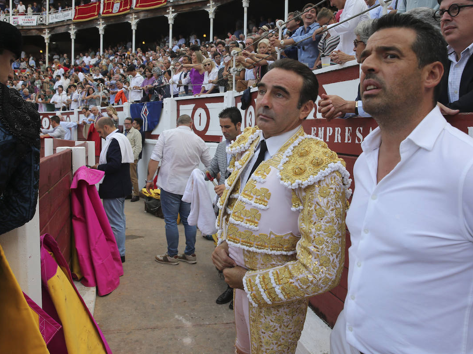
- What is the length of the man in grey blazer at 221,166 at its widest or tallest, whichever is longer?
- 1.50 metres
- Looking at the picture, what's the actual width of the gold embroidered jacket at 286,218?
- 0.58 metres
- nearer the camera? the round eyeglasses at 453,10 or the man in grey blazer at 221,166
- The round eyeglasses
